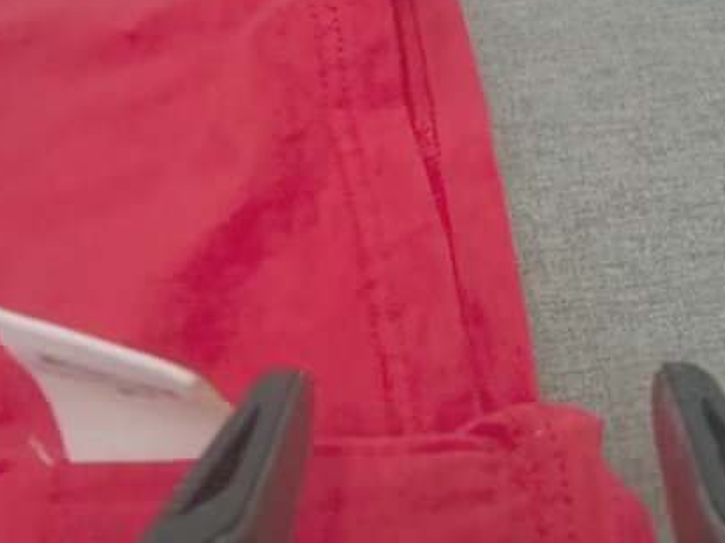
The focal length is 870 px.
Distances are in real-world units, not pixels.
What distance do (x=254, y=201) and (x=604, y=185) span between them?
0.233 ft

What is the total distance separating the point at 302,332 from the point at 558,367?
47 millimetres

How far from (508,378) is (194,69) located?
0.367ft

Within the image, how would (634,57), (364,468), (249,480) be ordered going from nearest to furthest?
1. (249,480)
2. (364,468)
3. (634,57)

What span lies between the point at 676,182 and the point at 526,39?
61 mm

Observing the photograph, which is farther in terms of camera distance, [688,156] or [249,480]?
[688,156]

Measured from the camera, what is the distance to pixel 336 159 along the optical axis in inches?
7.31

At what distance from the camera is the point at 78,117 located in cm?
21.0

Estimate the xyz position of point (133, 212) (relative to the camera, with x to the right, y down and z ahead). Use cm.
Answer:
(-4.5, -1.1, 18.8)

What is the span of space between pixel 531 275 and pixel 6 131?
4.84 inches

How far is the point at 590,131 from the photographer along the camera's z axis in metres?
0.189

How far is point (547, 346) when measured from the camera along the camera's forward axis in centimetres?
15.3

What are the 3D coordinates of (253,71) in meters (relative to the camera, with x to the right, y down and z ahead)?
(-0.023, -0.044, 0.204)

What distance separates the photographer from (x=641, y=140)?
0.609 ft

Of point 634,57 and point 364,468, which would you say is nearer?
point 364,468

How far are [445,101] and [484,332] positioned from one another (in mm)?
65

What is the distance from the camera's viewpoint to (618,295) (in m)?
0.158

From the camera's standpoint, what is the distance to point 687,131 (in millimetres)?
185

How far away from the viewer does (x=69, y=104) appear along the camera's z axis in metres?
0.213

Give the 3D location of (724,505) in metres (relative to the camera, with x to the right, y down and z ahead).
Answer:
(0.036, 0.023, 0.081)

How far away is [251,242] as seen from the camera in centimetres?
17.5

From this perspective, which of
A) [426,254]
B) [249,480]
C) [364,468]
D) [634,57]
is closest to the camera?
[249,480]
